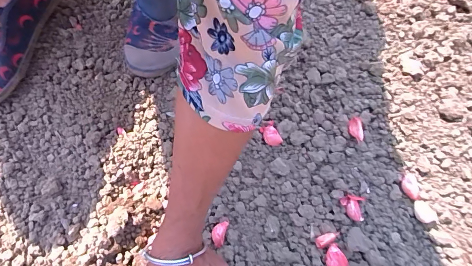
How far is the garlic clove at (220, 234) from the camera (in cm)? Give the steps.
Endpoints: (223, 221), (216, 248)
Actual size: about 3.4 cm
Size in the image = sqrt((223 - 216)^2 + (248 - 221)^2) = 28 px
Focal length: about 330 px
Distance from the camera = focal length * actual size / size in the image = 330 * 3.4 / 28 = 40.1 cm
